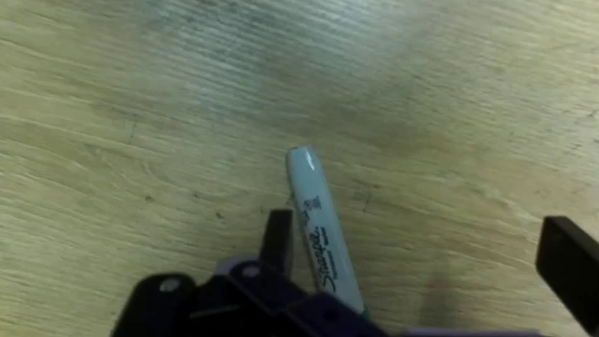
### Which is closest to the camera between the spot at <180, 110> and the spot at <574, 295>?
The spot at <574, 295>

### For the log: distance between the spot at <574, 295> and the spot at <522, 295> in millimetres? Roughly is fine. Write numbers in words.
One hundred twenty-eight millimetres

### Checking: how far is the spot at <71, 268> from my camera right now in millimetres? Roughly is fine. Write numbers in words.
Two hundred thirty-nine millimetres

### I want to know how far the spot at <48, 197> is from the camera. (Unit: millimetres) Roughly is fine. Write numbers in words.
Two hundred thirty-eight millimetres

